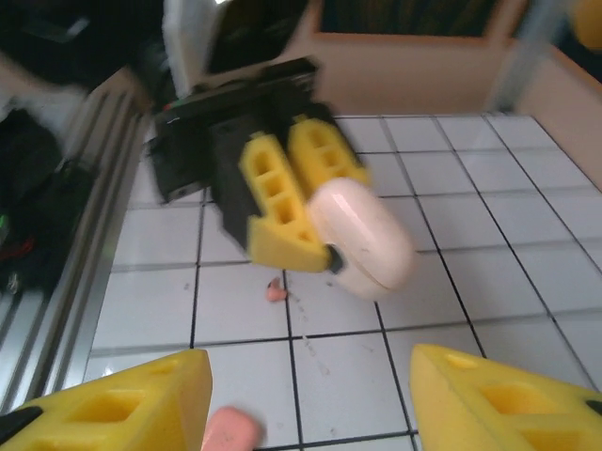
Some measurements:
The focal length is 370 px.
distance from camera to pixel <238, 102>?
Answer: 17 cm.
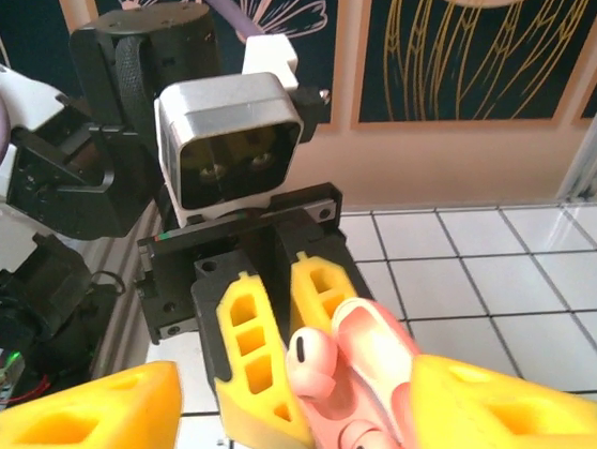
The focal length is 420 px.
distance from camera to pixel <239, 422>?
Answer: 14 cm.
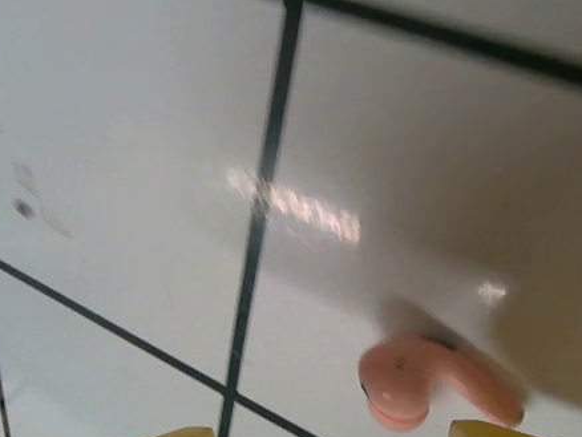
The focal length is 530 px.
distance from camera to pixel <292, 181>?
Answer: 11 cm.
